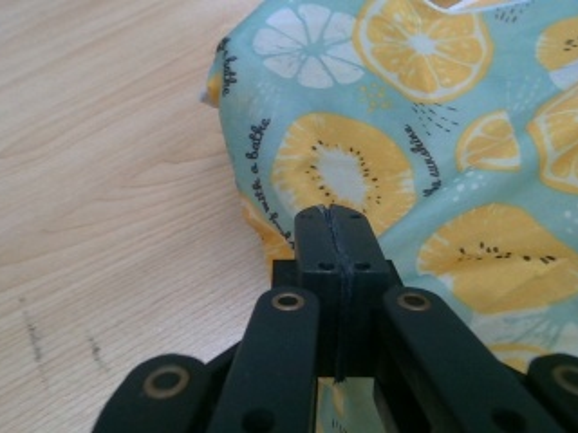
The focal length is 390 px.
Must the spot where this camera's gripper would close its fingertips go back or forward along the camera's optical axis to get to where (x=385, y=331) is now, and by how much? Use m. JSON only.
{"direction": "back", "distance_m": 0.043}

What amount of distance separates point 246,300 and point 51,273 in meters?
0.087

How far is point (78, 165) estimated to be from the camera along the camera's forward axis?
192mm

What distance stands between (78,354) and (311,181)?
0.114 metres

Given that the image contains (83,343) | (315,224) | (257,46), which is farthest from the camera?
(83,343)

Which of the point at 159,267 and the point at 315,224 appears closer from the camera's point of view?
the point at 315,224

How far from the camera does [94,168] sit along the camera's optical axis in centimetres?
19.1

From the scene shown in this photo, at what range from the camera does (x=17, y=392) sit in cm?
14.9

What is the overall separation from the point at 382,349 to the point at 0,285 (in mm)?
170

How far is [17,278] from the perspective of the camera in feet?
0.553

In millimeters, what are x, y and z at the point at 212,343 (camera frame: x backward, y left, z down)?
(-153, 30, 50)

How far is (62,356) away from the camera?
15.4 centimetres

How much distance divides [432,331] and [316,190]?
0.075 meters

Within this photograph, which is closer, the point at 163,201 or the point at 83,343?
the point at 83,343

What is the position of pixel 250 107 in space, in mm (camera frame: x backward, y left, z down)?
(-128, 13, -36)

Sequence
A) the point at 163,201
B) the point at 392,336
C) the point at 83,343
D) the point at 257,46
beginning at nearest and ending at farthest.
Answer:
the point at 392,336 → the point at 257,46 → the point at 83,343 → the point at 163,201

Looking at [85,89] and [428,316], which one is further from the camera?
[85,89]

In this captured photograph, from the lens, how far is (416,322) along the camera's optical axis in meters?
0.066

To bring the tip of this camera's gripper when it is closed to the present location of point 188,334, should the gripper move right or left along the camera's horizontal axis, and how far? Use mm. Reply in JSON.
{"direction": "left", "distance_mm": 49}

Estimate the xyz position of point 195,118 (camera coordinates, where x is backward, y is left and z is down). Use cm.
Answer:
(-20.0, 4.8, -5.0)

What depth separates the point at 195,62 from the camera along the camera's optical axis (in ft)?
0.713

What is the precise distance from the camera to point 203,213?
6.97 inches

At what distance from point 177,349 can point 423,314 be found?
0.371 feet

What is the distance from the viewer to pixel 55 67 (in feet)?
0.728

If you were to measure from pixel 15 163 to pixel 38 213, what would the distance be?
3.5 cm

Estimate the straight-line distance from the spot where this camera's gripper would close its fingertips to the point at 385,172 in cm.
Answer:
4.9

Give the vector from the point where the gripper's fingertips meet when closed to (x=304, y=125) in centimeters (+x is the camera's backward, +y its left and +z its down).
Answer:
(-2.8, 0.4, -4.0)
